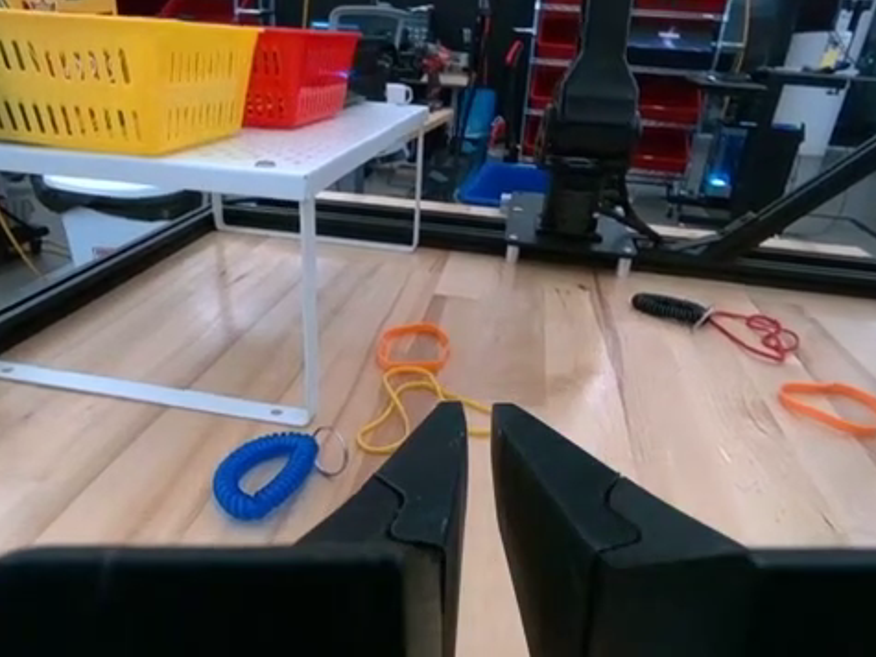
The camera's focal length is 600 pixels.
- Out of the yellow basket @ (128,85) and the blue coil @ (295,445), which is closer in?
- The yellow basket.
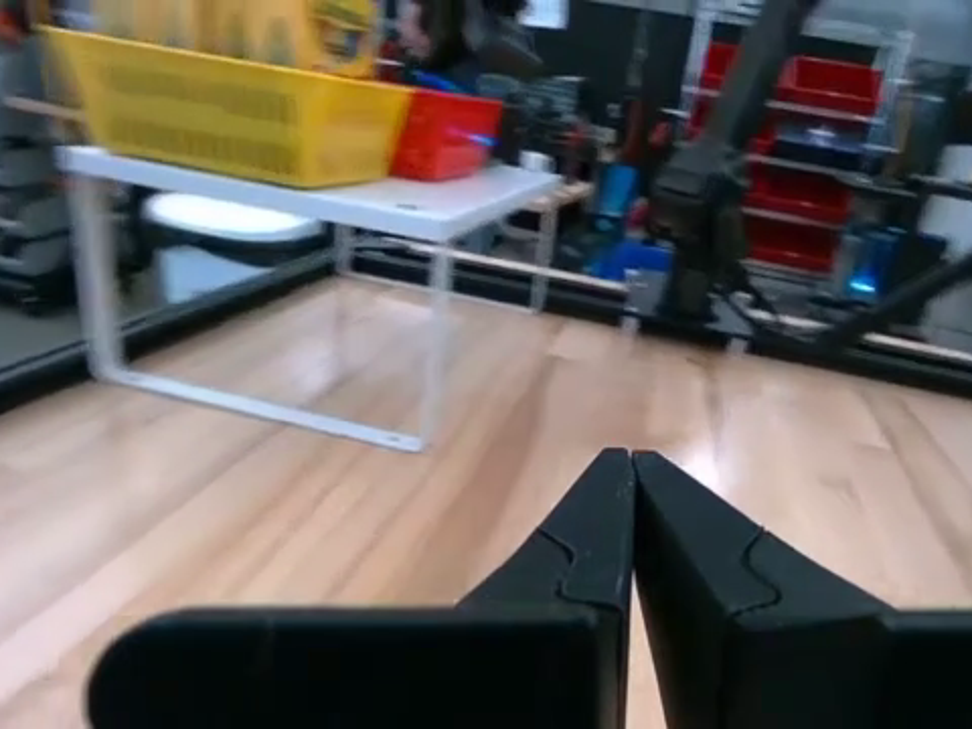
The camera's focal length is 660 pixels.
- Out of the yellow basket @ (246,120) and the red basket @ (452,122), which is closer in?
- The yellow basket.
